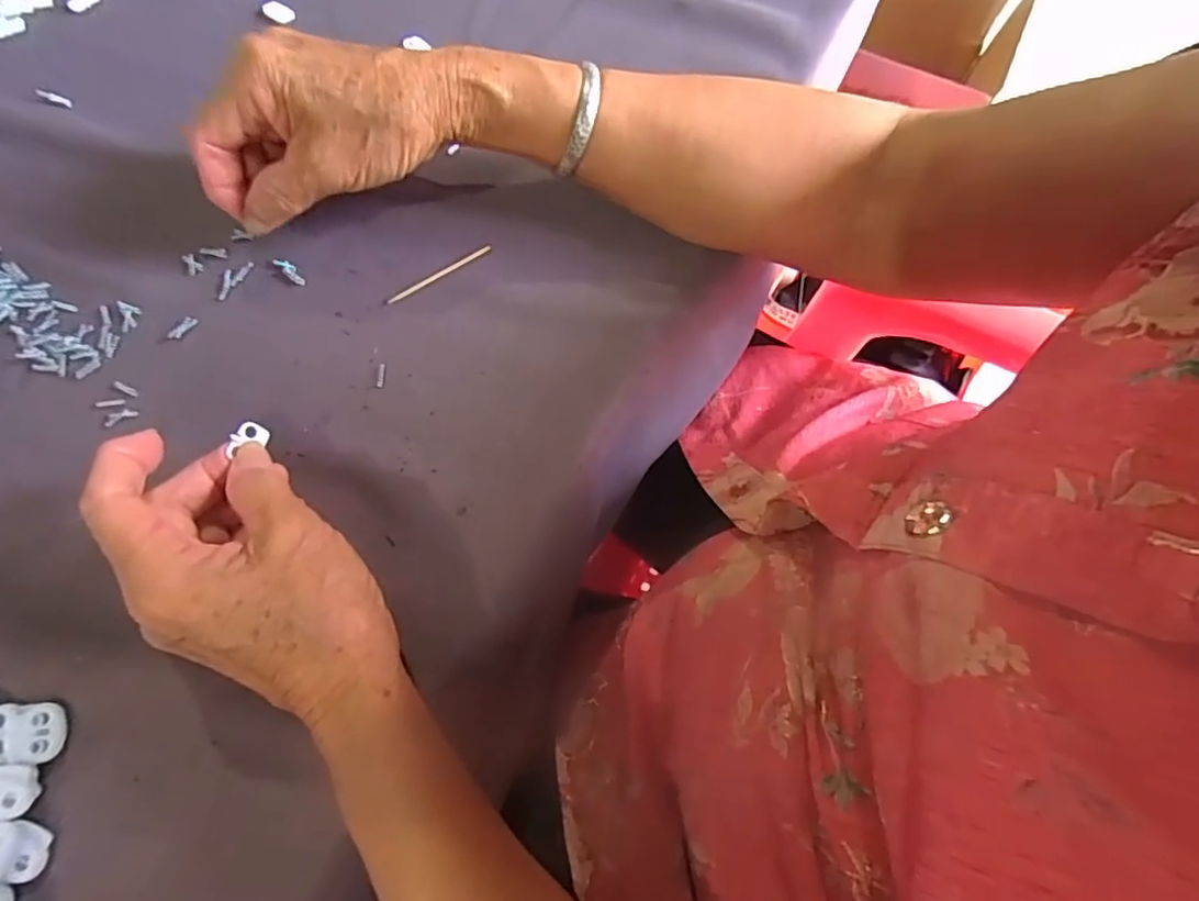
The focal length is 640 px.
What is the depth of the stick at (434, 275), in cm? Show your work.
Opposite edges: (385, 304), (491, 246)
Actual span: about 6.3 cm
Span in the image = sqrt((491 - 385)^2 + (304 - 246)^2) = 121 px
Distance = focal length * actual span / span in the image = 640 * 6.3 / 121 = 33.3 cm
